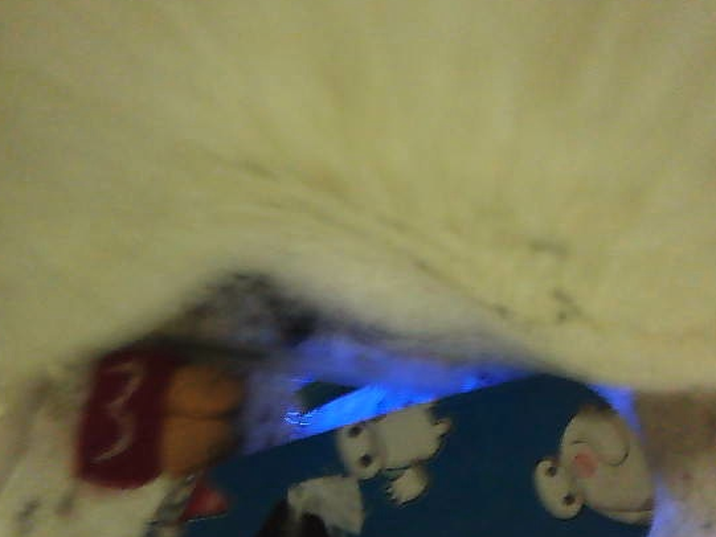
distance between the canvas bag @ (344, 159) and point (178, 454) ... 11.5 centimetres
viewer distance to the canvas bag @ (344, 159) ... 21.2 centimetres
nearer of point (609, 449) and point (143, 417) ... point (609, 449)
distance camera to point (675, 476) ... 19.3 centimetres
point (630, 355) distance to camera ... 20.7 centimetres
